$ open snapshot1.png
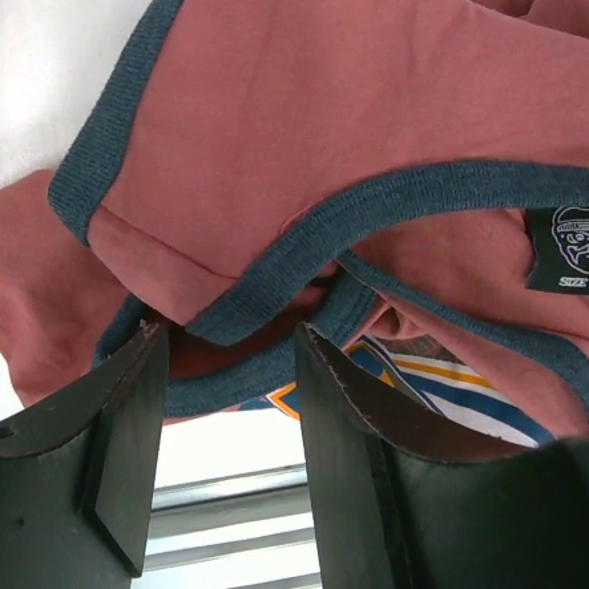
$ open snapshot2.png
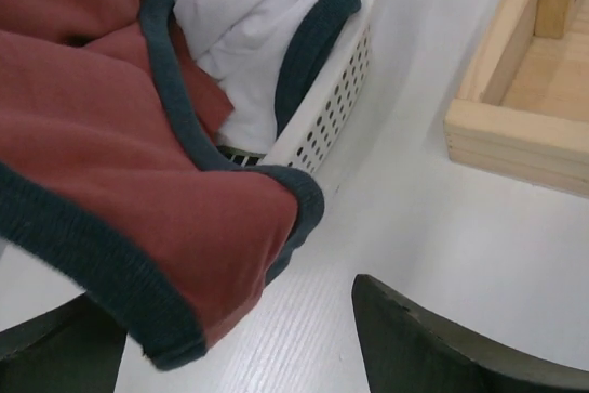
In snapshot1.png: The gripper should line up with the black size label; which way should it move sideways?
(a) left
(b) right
(b)

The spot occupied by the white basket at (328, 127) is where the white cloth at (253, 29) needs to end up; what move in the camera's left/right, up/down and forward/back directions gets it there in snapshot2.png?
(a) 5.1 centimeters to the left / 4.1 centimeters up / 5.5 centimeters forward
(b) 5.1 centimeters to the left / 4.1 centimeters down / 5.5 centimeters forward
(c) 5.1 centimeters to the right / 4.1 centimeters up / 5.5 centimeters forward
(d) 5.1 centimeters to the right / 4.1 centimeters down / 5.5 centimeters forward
(d)

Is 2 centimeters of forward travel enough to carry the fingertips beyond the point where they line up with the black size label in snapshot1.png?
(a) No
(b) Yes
(a)

